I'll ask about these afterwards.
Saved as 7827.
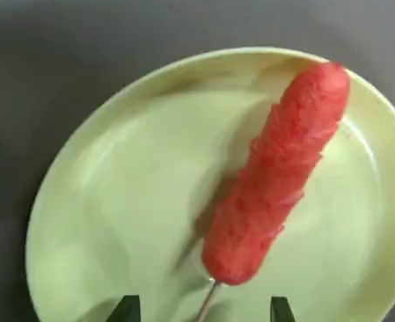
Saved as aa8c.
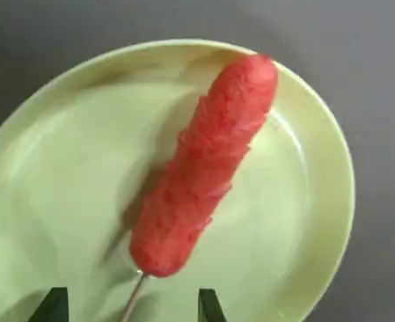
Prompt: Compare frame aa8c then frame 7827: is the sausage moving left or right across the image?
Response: right

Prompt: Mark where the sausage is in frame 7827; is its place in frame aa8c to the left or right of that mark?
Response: left

